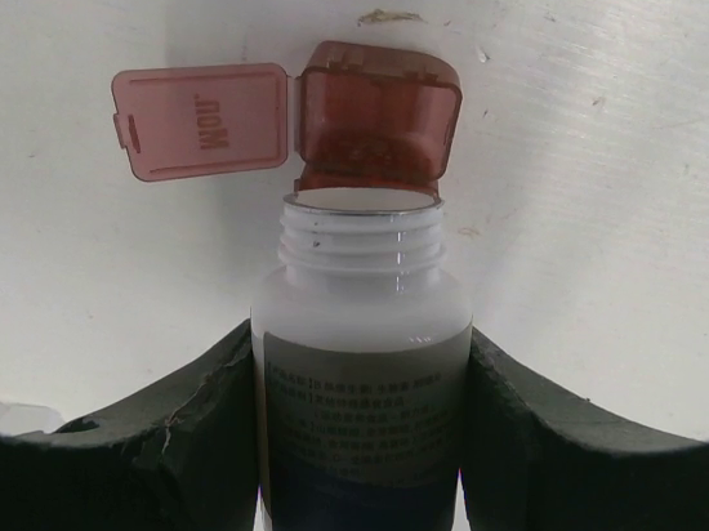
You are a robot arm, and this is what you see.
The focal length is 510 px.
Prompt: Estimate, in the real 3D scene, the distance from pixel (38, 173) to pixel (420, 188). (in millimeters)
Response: 132

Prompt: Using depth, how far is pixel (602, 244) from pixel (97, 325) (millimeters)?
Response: 211

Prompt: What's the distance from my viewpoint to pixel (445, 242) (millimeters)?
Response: 174

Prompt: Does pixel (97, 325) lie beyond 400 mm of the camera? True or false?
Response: False

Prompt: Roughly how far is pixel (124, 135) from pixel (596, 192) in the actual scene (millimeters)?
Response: 133

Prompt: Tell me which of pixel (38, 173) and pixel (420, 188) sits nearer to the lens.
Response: pixel (420, 188)

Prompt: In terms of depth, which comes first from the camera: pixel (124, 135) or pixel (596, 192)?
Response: pixel (124, 135)

